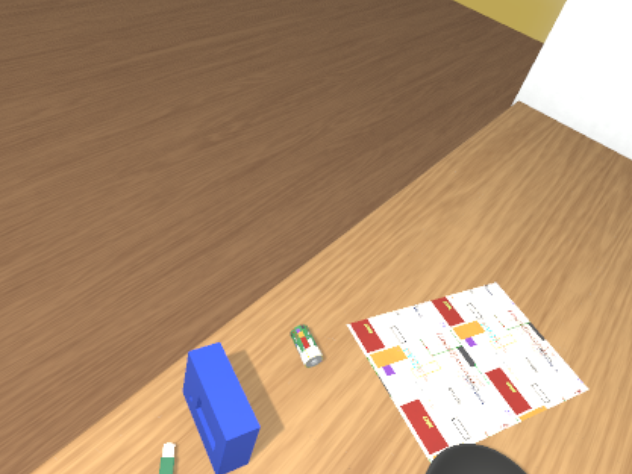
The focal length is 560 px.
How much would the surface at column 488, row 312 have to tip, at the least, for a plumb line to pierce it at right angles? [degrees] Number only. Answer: 0
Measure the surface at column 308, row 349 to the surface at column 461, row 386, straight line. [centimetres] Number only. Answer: 22
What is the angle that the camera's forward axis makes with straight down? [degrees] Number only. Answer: 48
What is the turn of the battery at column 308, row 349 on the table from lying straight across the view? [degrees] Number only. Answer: 65
